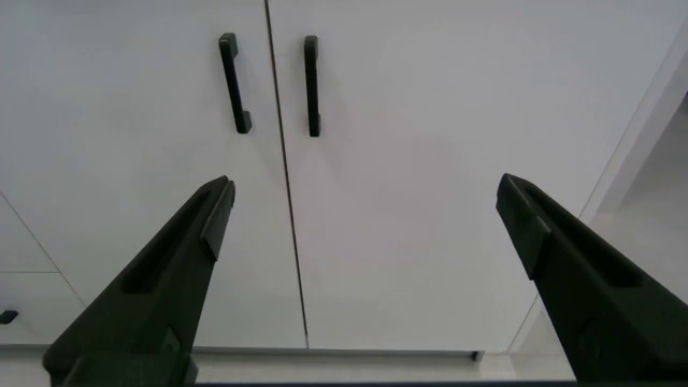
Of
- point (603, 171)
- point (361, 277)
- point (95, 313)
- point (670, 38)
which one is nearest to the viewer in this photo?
point (95, 313)

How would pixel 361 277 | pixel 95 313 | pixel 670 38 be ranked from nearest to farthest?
1. pixel 95 313
2. pixel 670 38
3. pixel 361 277

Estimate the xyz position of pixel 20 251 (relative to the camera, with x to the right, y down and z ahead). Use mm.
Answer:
(-489, 82, 528)

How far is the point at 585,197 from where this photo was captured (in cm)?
44.7

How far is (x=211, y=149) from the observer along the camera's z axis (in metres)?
0.416

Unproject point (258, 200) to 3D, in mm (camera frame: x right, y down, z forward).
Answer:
(-110, 5, 462)

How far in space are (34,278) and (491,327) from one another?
788 millimetres

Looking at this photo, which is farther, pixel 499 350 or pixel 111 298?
pixel 499 350

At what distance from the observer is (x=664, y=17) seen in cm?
32.5

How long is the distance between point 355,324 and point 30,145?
1.770 feet

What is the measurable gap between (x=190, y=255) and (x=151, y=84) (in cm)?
35.0

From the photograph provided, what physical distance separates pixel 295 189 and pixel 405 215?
15.3 centimetres

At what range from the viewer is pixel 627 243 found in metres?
1.035

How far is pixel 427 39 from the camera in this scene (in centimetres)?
33.9

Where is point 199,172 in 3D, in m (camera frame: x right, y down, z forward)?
(-0.178, -0.030, 0.435)

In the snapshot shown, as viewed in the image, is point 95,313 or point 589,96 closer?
point 95,313

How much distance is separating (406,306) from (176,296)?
56.6cm

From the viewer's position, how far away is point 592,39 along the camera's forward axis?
33.8cm

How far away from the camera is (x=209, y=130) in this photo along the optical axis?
40.0 cm

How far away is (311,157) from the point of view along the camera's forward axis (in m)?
0.421

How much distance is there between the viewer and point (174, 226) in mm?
94

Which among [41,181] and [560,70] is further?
[41,181]

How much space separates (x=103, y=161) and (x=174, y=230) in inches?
16.48
